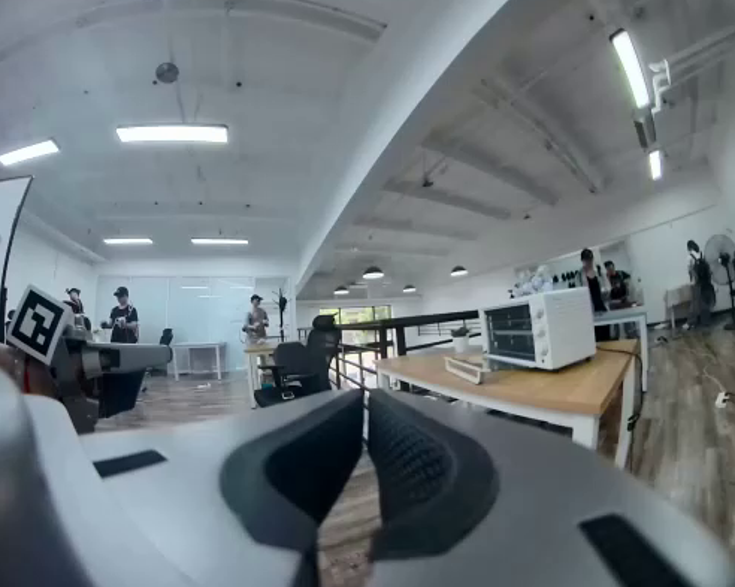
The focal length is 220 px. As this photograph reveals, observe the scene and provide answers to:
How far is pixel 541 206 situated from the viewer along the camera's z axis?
17.084ft

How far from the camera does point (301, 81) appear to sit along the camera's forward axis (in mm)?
1948

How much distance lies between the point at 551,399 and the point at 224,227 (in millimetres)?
6436

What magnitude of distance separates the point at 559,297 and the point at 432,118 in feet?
4.076

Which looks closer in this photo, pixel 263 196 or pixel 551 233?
pixel 263 196

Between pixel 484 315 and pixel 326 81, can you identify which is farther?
pixel 326 81

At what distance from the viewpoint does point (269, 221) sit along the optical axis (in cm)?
539.7

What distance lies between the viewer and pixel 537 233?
5436mm

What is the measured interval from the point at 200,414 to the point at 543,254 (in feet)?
26.607

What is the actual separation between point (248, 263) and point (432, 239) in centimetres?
576.1

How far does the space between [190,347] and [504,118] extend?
762.9cm

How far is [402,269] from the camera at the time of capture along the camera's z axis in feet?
26.267

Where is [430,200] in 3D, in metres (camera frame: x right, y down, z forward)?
(1.468, -2.132, 4.822)

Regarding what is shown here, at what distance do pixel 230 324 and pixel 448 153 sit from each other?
19.544ft

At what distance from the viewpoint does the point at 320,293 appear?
6722 millimetres

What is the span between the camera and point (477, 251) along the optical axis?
7118 millimetres

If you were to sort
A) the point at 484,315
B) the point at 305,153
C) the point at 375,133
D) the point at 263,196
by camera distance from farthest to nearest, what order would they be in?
the point at 263,196 > the point at 305,153 > the point at 375,133 > the point at 484,315

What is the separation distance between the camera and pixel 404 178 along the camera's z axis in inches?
165.11

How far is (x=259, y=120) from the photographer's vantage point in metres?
2.411

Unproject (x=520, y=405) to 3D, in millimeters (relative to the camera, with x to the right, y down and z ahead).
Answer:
(418, 314, 517)

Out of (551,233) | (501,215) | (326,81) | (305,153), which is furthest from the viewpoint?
(501,215)

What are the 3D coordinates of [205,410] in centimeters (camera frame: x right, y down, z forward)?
(-215.0, 157.6, 246.9)

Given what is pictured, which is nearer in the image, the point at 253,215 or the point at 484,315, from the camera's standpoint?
the point at 484,315
